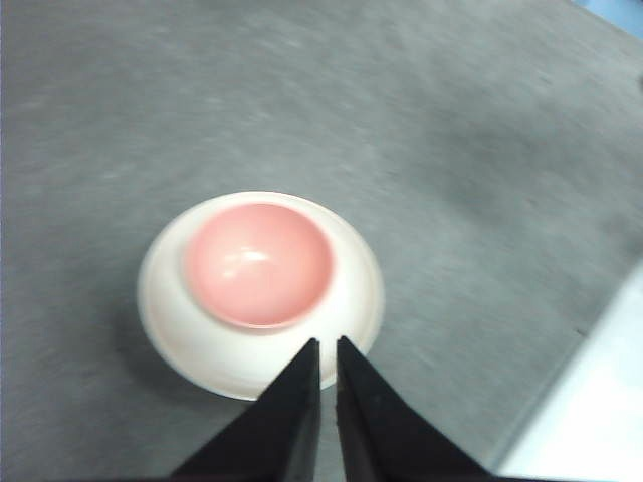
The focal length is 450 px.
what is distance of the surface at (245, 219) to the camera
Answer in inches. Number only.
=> 15.8
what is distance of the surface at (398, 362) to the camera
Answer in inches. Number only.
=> 15.6
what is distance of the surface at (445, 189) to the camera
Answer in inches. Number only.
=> 20.5
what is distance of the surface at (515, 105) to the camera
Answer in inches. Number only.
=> 25.0
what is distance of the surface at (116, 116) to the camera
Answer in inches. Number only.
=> 20.0
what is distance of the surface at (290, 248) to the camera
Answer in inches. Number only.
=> 16.4
